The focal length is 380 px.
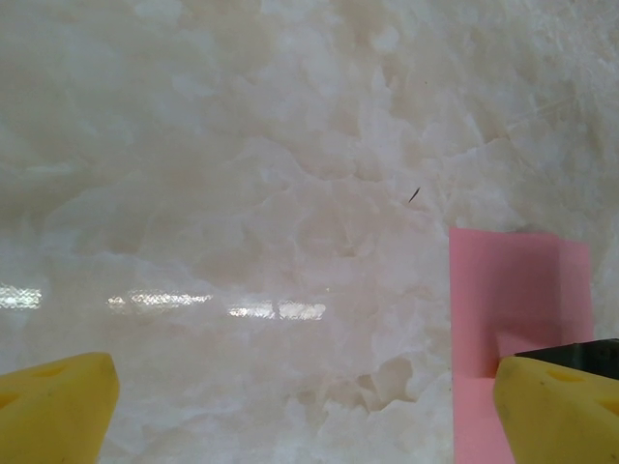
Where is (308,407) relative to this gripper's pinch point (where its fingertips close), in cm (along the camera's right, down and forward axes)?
(0.2, 5.0, 9.2)

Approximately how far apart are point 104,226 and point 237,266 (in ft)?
0.19

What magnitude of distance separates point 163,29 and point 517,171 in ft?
0.86

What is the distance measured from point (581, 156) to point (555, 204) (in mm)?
71

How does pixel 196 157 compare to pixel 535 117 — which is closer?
pixel 196 157

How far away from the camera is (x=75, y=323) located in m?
0.14

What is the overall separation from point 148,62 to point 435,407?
9.43 inches

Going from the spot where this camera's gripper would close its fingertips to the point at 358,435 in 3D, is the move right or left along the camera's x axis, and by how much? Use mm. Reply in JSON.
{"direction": "right", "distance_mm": 28}

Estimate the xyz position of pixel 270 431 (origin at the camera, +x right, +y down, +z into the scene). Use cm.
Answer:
(-1.5, 9.1, 17.5)

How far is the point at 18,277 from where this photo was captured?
13.3 centimetres

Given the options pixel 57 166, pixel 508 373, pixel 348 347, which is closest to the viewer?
pixel 508 373

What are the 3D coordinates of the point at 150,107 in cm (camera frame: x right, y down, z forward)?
(-6.5, -5.4, 16.0)

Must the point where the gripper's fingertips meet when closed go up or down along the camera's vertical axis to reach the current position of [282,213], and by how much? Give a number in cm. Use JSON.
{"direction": "up", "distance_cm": 4.5}

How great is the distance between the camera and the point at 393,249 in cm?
22.1

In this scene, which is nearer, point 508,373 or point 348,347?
point 508,373

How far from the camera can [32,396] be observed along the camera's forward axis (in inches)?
2.70

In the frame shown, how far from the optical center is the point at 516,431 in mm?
85

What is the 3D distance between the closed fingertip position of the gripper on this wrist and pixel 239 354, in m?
0.09

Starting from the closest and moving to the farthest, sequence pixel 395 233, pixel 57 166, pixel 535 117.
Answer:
1. pixel 57 166
2. pixel 395 233
3. pixel 535 117

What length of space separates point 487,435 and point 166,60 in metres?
0.29

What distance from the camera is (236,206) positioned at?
176 millimetres

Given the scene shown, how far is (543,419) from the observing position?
76 millimetres

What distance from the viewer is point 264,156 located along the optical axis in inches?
7.27

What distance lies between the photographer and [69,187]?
0.14m

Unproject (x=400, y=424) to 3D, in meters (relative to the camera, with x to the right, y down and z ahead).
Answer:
(0.055, 0.107, 0.214)
